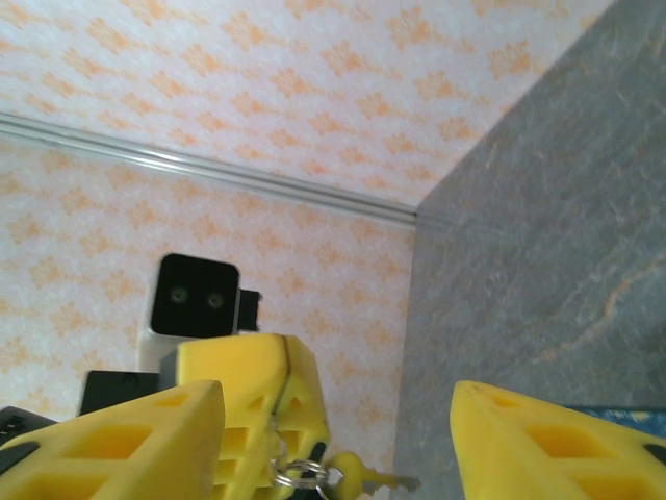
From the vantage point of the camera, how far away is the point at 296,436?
0.436 feet

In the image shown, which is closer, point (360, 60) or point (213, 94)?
point (360, 60)

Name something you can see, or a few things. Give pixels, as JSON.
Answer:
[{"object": "key", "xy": [387, 482]}]

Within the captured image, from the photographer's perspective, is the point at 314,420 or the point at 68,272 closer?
the point at 314,420

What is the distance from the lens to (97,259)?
0.741 meters

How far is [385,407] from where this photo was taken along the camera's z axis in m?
0.755

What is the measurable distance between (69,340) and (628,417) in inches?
31.00

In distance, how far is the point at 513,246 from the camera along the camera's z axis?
0.446m

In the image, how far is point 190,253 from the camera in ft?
2.545

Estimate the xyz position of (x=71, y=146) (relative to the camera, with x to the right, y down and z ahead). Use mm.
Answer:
(-515, -194, 781)

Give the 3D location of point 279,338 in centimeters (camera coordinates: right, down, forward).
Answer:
(-1.8, 2.8, 12.5)

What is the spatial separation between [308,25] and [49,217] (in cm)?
60.7

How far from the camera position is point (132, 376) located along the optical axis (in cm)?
17.0

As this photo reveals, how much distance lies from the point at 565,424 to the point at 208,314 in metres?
0.170

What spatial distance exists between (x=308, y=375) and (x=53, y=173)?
0.855 metres

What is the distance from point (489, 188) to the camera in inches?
20.86

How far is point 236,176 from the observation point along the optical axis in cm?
81.4

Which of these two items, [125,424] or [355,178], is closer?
[125,424]
